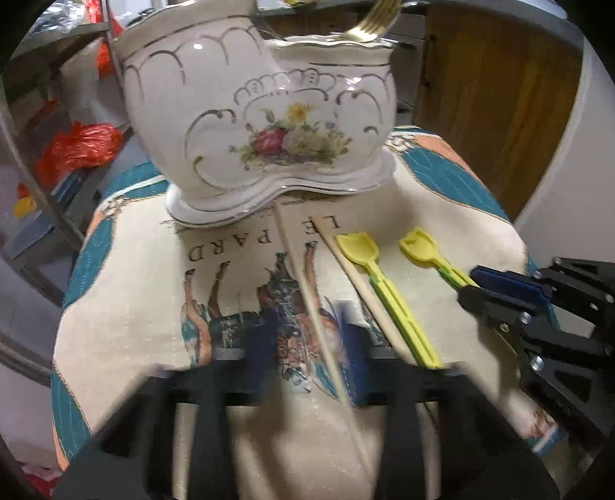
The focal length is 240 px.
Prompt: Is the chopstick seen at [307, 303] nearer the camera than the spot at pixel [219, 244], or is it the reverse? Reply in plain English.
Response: Pretty sure it's the chopstick seen at [307, 303].

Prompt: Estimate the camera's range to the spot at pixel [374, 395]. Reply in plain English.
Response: About 6.4 centimetres.

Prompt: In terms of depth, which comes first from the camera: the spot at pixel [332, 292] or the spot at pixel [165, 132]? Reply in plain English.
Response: It's the spot at pixel [165, 132].

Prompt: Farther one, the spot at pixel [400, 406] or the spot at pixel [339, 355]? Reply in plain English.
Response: Looks like the spot at pixel [339, 355].

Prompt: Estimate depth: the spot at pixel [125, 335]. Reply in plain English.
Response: That's 11.9 centimetres.

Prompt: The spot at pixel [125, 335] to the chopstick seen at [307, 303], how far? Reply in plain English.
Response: It comes to 12.7 centimetres.

